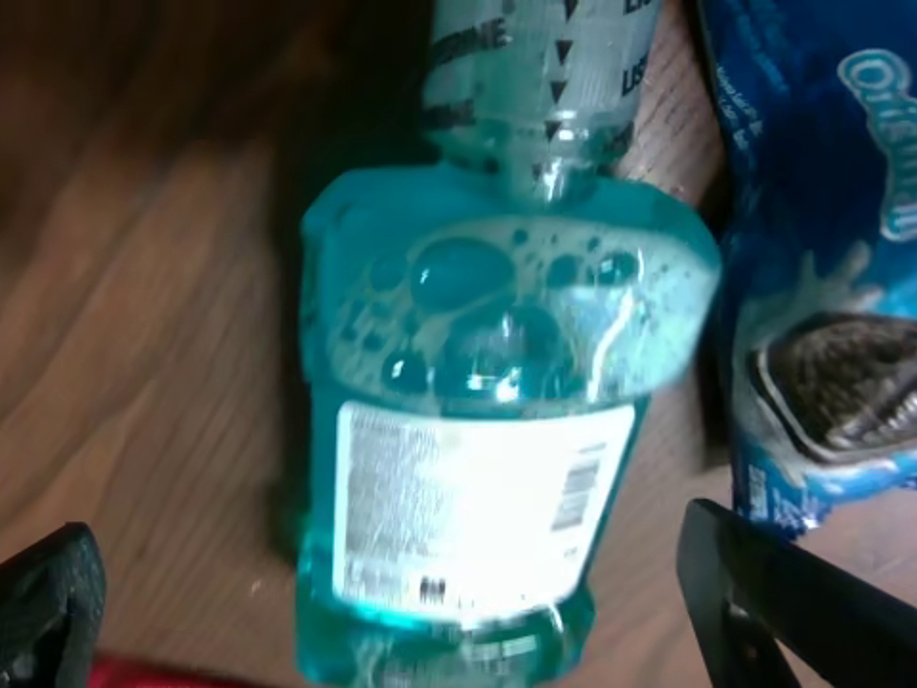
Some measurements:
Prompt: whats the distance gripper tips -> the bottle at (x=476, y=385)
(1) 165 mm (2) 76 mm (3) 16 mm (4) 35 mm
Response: (4) 35 mm

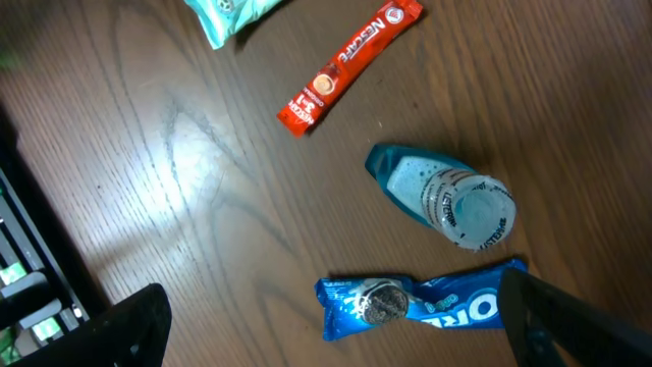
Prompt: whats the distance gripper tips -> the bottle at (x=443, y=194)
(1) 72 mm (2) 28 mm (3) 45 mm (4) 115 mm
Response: (1) 72 mm

